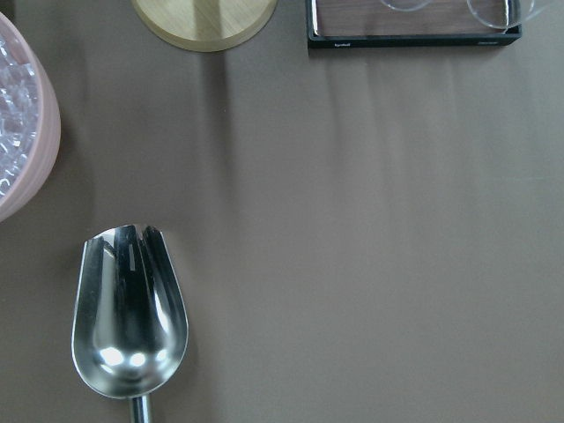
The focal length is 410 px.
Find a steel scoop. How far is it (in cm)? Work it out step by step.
Pixel: (132, 308)
Edge pixels: (124, 399), (140, 226)
Apparent span = sqrt((140 - 124)**2 + (399 - 226)**2) = 174 px
Physical span ~ 14.6 cm
Distance from the camera = focal length * physical span / apparent span = 410 * 14.6 / 174 = 34.4 cm
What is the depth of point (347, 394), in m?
0.385
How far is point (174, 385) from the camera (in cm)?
37.8
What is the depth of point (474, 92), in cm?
41.3
